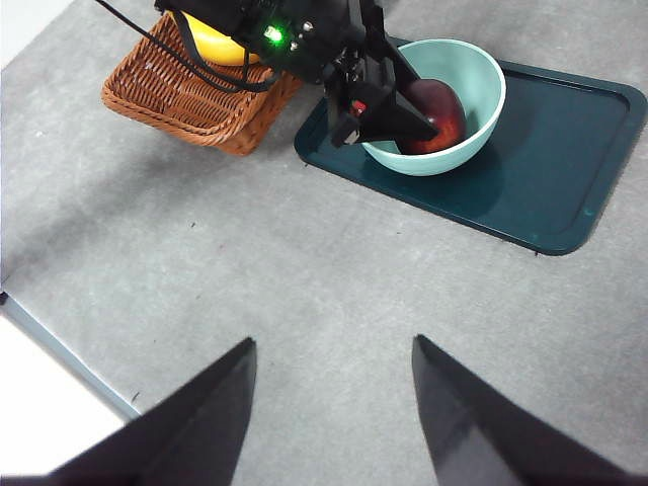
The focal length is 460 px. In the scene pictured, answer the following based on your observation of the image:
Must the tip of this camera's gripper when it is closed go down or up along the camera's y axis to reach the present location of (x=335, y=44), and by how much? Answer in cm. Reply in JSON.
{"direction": "up", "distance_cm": 15.2}

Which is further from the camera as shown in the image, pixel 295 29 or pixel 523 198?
pixel 523 198

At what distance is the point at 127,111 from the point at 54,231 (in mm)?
153

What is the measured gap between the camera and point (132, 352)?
0.388 m

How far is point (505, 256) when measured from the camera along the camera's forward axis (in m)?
0.338

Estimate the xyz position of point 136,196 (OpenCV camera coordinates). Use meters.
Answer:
(-0.203, -0.047, 0.475)

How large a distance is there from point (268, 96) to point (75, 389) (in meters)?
0.307

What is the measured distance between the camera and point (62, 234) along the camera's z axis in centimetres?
48.0

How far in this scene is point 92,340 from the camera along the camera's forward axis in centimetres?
40.5

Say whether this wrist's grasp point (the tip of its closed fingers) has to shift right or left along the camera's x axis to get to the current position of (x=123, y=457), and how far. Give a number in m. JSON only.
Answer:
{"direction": "left", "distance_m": 0.033}

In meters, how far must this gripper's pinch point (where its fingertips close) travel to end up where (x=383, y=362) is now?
0.214

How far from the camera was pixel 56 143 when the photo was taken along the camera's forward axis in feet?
1.829

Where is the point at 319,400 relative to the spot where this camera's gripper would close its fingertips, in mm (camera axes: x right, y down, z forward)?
(-10, 84, 203)

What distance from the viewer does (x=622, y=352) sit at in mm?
289

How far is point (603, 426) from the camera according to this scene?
0.897 ft

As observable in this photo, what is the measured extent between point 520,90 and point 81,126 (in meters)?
0.495

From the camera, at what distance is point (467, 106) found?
38.3cm

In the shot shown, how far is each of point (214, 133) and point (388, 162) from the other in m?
0.155

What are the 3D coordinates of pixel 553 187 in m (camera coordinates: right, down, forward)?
(0.168, -0.041, 0.348)

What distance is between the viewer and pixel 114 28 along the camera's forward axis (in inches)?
25.29

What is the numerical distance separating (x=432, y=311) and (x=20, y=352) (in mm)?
374

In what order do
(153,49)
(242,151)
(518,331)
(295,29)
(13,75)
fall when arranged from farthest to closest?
(13,75)
(153,49)
(242,151)
(518,331)
(295,29)

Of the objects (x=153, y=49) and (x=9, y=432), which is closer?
(x=9, y=432)

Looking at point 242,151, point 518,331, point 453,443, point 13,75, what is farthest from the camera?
point 13,75

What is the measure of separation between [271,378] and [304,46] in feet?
0.766

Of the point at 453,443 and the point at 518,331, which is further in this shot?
the point at 518,331

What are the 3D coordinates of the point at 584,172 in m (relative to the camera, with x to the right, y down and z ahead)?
(0.191, -0.052, 0.347)
